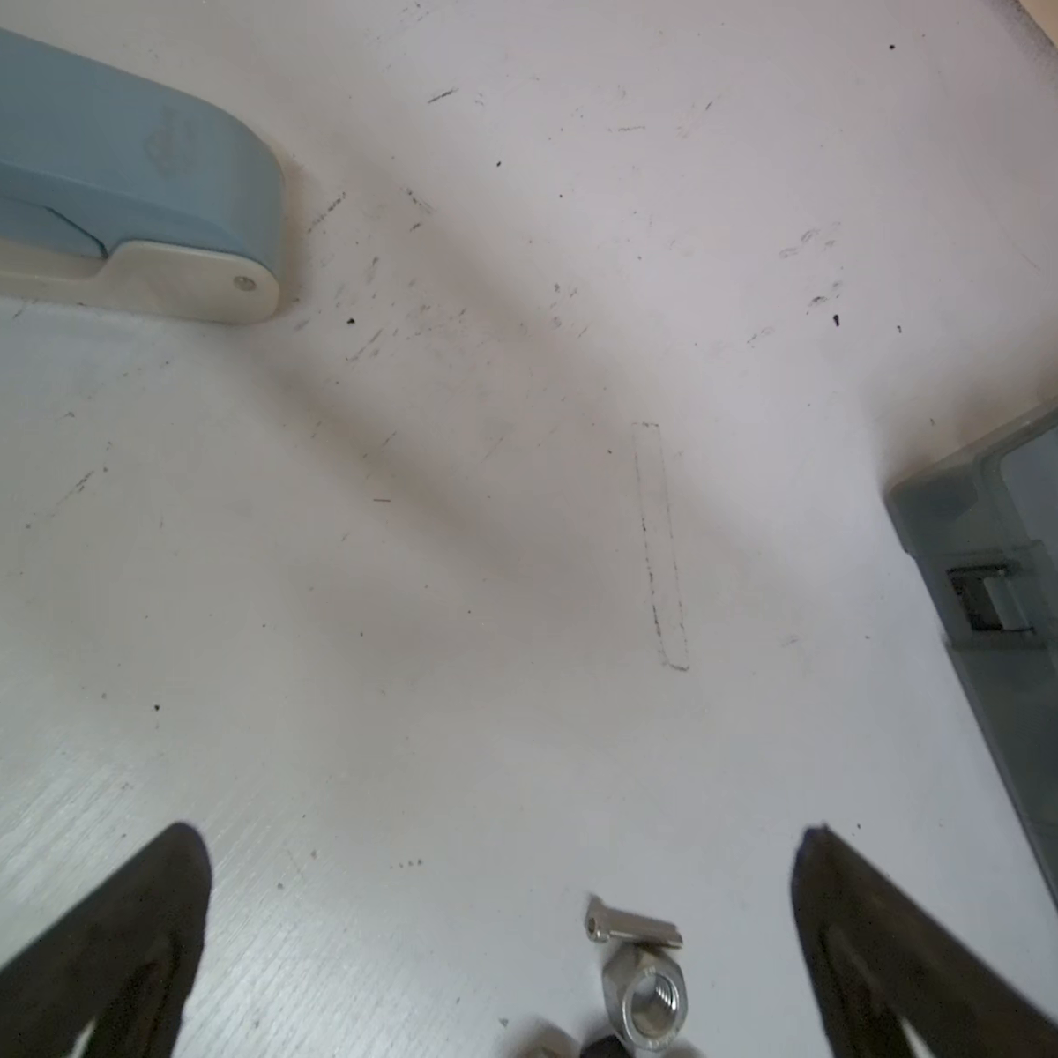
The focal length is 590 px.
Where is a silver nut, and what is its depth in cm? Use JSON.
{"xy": [642, 975], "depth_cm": 18.6}
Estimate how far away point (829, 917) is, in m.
0.084
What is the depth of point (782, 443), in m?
0.251
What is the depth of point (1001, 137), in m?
0.329
